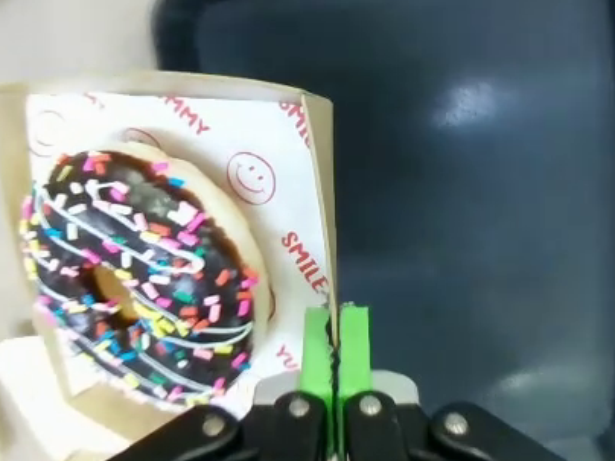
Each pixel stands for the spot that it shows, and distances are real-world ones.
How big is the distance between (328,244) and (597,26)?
0.244 m

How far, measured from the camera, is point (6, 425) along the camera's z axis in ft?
1.554

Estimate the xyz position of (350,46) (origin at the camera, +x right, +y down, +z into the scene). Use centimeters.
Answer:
(2.5, -10.7, 30.8)

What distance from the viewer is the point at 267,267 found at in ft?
0.541

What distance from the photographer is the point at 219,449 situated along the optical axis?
0.095m

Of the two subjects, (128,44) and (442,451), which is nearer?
(442,451)

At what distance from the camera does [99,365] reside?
18.9cm

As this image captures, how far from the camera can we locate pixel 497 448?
0.089 meters

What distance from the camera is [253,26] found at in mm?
313

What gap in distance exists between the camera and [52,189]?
6.33 inches

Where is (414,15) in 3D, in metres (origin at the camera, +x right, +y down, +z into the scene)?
(0.061, -0.123, 0.297)

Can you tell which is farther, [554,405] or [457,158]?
[554,405]

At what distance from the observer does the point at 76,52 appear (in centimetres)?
33.9

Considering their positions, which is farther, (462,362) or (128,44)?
(462,362)

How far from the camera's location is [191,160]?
6.24 inches

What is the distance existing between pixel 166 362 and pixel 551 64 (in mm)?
264

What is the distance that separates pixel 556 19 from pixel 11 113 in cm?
28.7

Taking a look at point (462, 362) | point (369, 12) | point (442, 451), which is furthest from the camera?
point (462, 362)

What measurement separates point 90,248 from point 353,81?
0.662 ft

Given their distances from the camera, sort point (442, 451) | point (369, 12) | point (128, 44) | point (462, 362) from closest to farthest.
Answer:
point (442, 451) → point (369, 12) → point (128, 44) → point (462, 362)

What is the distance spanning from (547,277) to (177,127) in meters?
0.270

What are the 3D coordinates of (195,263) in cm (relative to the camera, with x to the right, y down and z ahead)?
(-3.2, 1.0, 15.4)

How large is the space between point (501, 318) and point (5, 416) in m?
0.460
